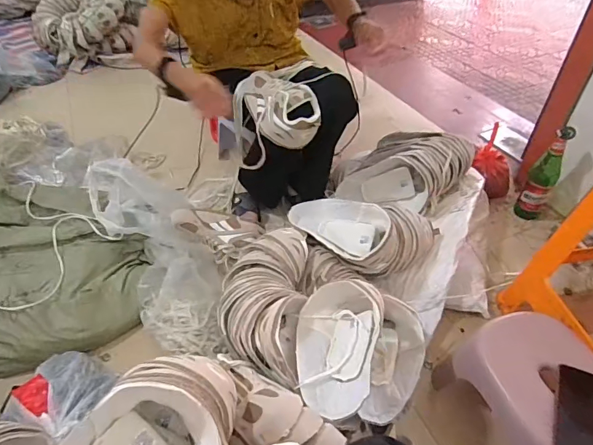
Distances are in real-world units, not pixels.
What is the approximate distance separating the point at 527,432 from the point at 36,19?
2.892m

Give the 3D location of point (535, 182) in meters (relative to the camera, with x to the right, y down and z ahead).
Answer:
(0.700, -0.116, 1.234)

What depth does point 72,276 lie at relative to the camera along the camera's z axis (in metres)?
1.033

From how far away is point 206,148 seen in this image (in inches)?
62.76

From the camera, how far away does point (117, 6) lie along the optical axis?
220.9 cm

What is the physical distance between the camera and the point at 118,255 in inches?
43.03

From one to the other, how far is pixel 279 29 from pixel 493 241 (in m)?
0.864

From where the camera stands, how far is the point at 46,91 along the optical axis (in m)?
2.189

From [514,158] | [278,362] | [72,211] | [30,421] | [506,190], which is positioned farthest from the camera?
[514,158]

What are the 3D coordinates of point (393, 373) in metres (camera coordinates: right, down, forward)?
(0.177, 0.276, 0.753)

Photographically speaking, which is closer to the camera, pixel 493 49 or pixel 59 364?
pixel 59 364

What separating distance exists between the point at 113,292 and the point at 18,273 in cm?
24.5

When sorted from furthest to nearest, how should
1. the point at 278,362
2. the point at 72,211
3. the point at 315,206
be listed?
the point at 72,211 > the point at 315,206 > the point at 278,362

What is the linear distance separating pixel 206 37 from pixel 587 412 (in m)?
1.196

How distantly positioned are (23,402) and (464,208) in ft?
3.665

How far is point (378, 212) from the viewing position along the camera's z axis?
101.3cm

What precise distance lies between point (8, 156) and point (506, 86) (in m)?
2.122

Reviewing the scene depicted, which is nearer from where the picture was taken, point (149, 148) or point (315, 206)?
point (315, 206)

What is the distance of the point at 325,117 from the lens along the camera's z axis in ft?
3.648

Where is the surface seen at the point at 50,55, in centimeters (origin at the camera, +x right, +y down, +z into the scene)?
(-139.3, -94.6, 228.4)

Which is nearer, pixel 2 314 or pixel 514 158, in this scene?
pixel 2 314

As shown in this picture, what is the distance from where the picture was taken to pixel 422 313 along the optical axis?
0.999 meters

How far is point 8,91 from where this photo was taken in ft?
6.787
